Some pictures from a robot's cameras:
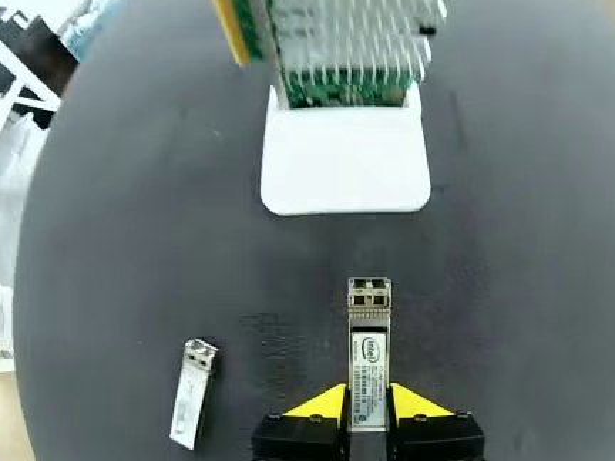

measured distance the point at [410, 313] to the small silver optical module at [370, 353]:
4 cm
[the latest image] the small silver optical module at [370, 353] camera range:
10 cm
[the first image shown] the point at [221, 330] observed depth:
13 cm
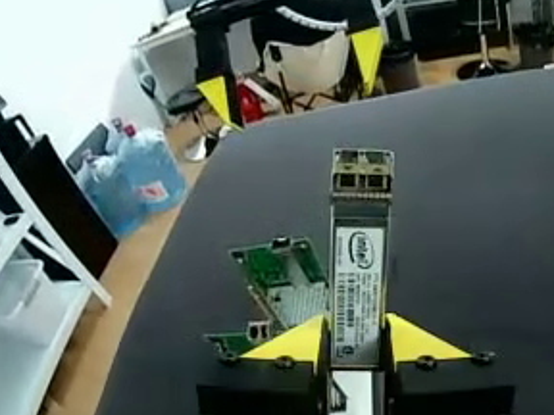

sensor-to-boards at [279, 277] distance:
32 cm
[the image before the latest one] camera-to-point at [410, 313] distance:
12 cm
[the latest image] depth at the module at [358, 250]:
10 cm
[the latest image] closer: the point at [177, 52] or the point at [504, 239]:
the point at [504, 239]
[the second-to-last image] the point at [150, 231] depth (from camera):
15 cm
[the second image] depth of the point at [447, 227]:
44 cm
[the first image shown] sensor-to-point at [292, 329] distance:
13 cm
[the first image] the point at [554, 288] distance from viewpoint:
12 cm
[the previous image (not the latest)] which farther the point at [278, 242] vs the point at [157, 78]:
the point at [157, 78]
